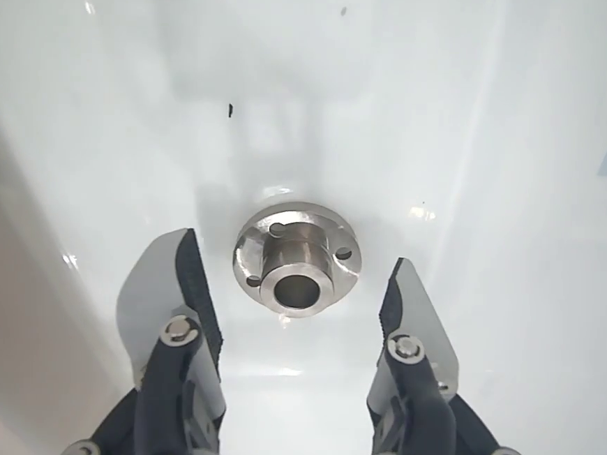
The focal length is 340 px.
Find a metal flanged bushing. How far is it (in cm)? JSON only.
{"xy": [296, 256], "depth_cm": 12.6}
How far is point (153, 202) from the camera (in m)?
0.13
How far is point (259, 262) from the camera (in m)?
0.14
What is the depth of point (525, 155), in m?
0.12
